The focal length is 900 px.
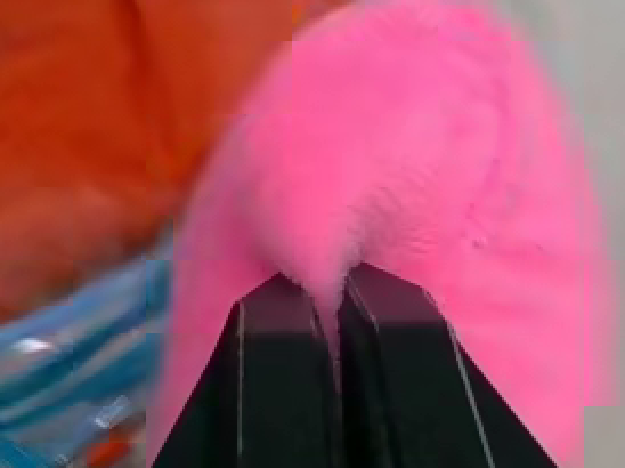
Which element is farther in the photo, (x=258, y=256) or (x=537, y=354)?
(x=537, y=354)

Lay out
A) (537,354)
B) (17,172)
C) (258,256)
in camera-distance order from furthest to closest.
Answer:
(17,172), (537,354), (258,256)

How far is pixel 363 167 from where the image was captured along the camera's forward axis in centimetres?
9.8

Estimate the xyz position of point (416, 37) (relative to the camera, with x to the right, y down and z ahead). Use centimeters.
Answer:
(1.4, -2.6, 11.9)

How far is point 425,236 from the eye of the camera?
0.338 feet

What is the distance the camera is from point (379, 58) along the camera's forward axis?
4.53 inches

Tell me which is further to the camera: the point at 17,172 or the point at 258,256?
the point at 17,172

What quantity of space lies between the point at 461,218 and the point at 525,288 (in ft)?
0.06

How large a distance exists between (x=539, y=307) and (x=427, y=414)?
0.194 ft

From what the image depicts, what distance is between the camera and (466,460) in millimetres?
65

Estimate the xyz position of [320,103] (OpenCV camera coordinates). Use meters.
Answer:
(0.001, -0.015, 0.107)

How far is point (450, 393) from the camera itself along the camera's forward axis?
7.0 cm

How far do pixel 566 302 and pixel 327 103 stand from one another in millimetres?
46

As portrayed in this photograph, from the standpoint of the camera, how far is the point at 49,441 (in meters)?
0.19

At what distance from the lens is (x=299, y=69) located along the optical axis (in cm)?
11.4

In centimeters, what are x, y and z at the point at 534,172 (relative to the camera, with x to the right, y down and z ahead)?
(2.9, -0.8, 12.0)

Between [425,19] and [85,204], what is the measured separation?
0.12 meters

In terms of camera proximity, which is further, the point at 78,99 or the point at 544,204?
the point at 78,99

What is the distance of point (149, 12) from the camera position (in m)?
0.25

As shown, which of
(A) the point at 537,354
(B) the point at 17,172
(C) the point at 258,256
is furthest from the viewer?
(B) the point at 17,172

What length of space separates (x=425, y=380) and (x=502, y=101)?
5.8cm

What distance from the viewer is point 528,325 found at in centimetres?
12.2
